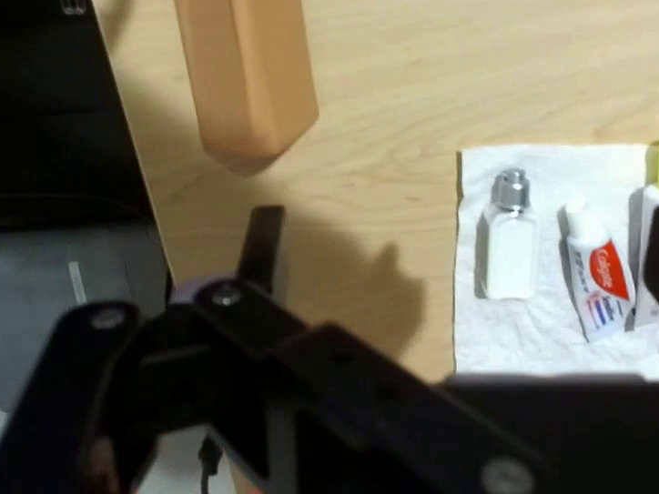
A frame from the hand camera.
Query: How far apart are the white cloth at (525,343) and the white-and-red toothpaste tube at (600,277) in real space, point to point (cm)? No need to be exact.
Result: Around 7 cm.
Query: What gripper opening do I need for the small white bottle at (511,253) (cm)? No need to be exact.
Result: 3 cm or so.
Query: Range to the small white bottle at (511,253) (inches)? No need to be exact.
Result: 16 in.
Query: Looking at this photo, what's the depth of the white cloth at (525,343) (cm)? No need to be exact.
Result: Approximately 44 cm.
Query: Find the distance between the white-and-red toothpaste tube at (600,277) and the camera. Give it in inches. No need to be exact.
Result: Its depth is about 16 in.
